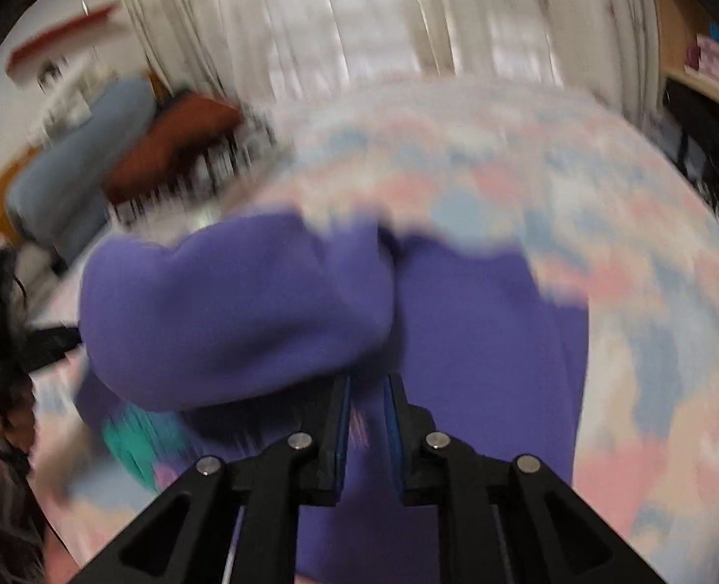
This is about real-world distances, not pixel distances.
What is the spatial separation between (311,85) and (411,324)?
4.479 ft

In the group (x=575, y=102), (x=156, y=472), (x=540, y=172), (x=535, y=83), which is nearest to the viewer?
(x=156, y=472)

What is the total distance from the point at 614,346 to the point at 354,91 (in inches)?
41.69

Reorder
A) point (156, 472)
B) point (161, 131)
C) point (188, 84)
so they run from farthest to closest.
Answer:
1. point (188, 84)
2. point (161, 131)
3. point (156, 472)

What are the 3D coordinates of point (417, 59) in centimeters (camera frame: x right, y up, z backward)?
(22.8, 94.9, -93.2)

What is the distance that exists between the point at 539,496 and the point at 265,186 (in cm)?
54.7

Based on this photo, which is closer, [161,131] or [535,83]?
[161,131]

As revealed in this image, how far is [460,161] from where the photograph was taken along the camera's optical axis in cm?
41.1

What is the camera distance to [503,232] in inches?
11.61

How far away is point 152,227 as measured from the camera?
0.435m

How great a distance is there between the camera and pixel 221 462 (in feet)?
0.207

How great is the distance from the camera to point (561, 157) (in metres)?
0.372

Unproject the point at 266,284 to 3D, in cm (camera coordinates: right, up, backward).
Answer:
(-4.2, 0.3, -13.0)

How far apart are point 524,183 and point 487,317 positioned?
25.0cm

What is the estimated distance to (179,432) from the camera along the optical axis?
17.2 cm

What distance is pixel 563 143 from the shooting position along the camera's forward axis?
15.82 inches

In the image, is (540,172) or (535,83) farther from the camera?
(535,83)

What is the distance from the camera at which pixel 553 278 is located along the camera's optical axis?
9.54 inches

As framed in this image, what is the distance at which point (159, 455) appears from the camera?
6.71 inches

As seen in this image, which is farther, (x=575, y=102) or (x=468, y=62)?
(x=468, y=62)

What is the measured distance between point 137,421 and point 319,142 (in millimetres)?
580

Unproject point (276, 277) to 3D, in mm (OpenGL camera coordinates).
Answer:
(-37, 7, -133)

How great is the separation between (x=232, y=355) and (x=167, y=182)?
39.0 centimetres
